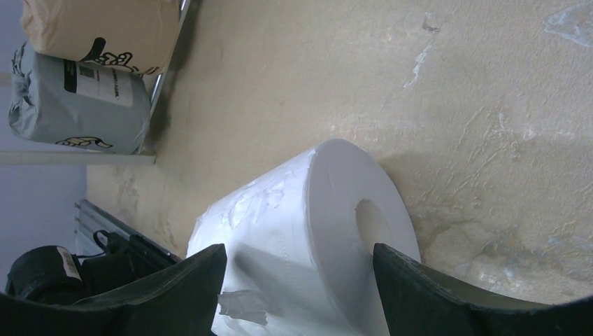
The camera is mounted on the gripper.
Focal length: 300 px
Between the point at column 113, row 15 and the point at column 498, row 139, which is at greater depth? -> point at column 113, row 15
Find the distance between the point at column 302, row 47 and the camera. (Unit: cm) Just the number. -> 26.5
what depth is the point at column 496, row 66 at
(Unit: cm) Just the number. -> 17.5
What distance separates the point at column 340, row 194 from the camera in cm? Just the number. -> 14.1
